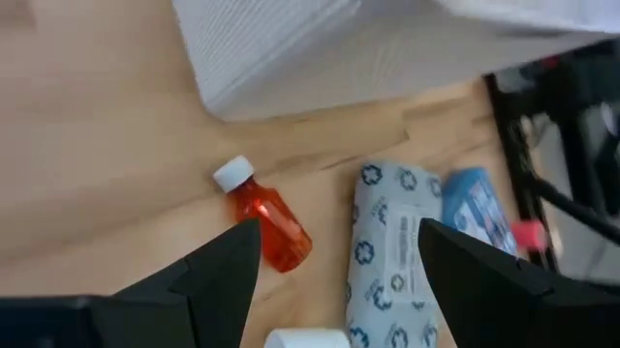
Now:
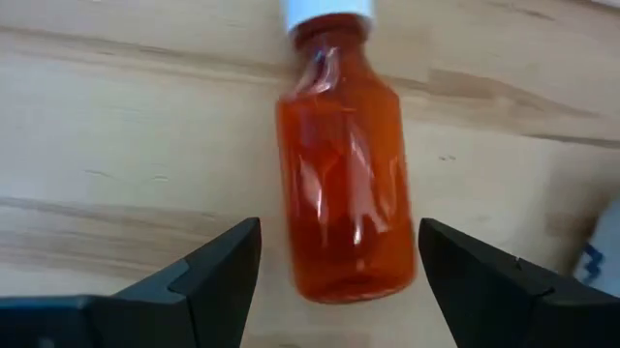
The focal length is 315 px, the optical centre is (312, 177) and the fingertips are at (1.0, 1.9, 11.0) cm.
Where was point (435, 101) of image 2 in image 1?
[282, 173]
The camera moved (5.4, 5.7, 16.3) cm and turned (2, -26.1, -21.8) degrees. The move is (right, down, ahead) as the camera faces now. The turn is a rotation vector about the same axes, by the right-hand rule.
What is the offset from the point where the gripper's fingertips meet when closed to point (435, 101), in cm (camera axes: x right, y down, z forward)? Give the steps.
Match in image 1: (282, 173)
Lens distortion: small
Without the rotation = (282, 173) rotated by (-2, 26.1, 21.8) degrees = (429, 201)
Parallax in y = 201 − 101 = 100 px
Pixels from centre = 201 − 177 = 24 px
Depth = (focal length × move down − pixels from centre × move ahead) ÷ parallax = (315 × 5.7 − 24 × 16.3) ÷ 100 = (1795.5 − 391.2) ÷ 100 = 1404.3 ÷ 100 = 14.0 cm
Right of the camera = (x − centre x) × depth ÷ focal length = (435 − 312) × 14.0 ÷ 315 = 5.5 cm
Down from the camera = (y − centre y) × depth ÷ focal length = (101 − 177) × 14.0 ÷ 315 = -3.4 cm
Offset = (right, down, depth) − fingertips = (5.5, -3.4, 14.0) − (1.0, 1.9, 11.0) = (4.5, -5.3, 3.0) cm
Would the fingertips close on that exact spot? no
